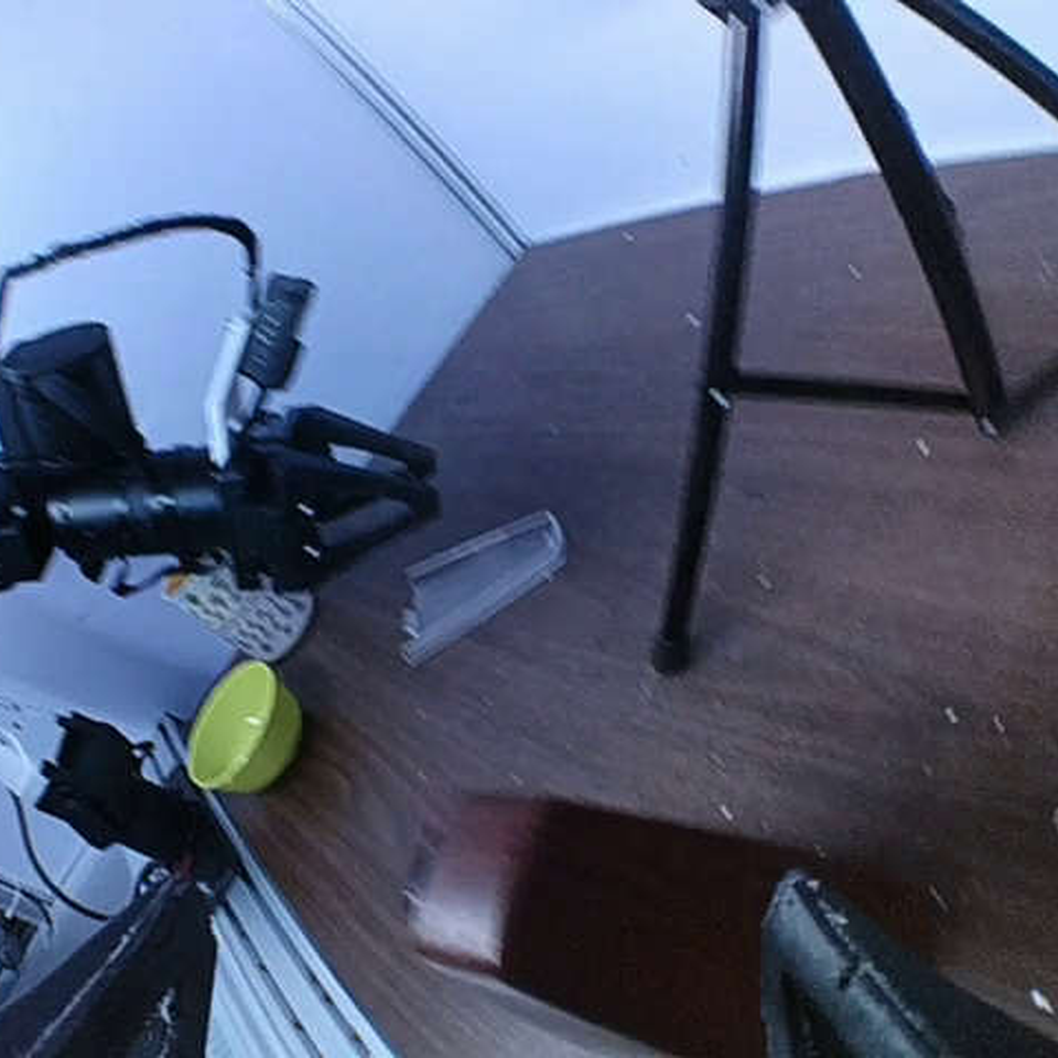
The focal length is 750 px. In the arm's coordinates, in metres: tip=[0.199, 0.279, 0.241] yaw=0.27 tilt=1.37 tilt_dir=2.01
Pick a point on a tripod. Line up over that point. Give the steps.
Tripod: at (929, 214)
Where the gripper would land: (758, 1014)
Offset right in the image ≈ 0.165 m
Offset up in the image ≈ 0.220 m
Image right, in the arm's axes = (cos(yaw), sin(yaw)) = (cos(0.27), sin(0.27)) = (0.964, 0.267)
Image up, in the arm's axes = (-sin(yaw), cos(yaw)) = (-0.267, 0.964)
Move = offset right × image right + offset up × image up = 0.165 × (0.964, 0.267) + 0.220 × (-0.267, 0.964) = (0.100, 0.256) m
Target = tip + move = (0.199, 0.279) + (0.100, 0.256) = (0.299, 0.535) m
Distance to move = √(0.100² + 0.256²) = 0.275 m
Lined up to begin with (within 0.02 m)? 0.275 ≥ 0.02, so no
